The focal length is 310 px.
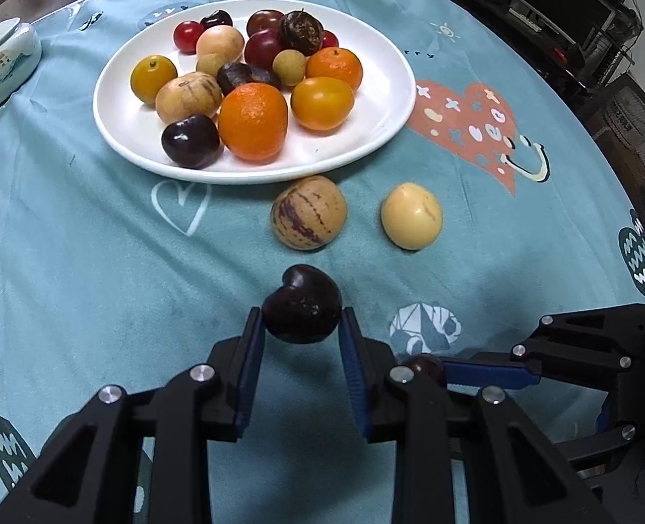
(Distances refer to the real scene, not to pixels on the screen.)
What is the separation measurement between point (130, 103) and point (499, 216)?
0.300 m

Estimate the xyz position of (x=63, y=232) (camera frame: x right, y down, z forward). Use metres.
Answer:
(-0.170, -0.016, 0.150)

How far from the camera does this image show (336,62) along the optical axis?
19.0cm

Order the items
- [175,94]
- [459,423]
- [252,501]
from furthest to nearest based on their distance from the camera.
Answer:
[175,94] → [252,501] → [459,423]

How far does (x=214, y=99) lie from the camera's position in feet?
0.555

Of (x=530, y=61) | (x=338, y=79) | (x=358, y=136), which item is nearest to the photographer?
(x=338, y=79)

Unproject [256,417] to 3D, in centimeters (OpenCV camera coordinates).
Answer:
(-3.2, 7.9, 13.8)

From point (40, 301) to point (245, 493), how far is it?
0.541 ft

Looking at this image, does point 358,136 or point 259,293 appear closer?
point 259,293

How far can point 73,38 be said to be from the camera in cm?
22.2

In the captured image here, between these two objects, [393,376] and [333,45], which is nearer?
[393,376]

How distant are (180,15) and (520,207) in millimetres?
364

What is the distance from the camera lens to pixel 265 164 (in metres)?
0.182

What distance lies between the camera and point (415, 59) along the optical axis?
26.9cm

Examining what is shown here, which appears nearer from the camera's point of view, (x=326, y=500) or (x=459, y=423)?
(x=459, y=423)

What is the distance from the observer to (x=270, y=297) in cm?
11.8

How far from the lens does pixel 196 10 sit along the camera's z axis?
0.708 ft

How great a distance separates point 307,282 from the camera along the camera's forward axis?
11.7cm

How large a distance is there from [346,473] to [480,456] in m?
0.101

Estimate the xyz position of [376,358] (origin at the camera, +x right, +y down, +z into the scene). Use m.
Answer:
(0.017, 0.031, 0.095)

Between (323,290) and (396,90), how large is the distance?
18.1cm

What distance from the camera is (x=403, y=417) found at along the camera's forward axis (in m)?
0.071

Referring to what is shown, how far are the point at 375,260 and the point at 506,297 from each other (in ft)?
0.328
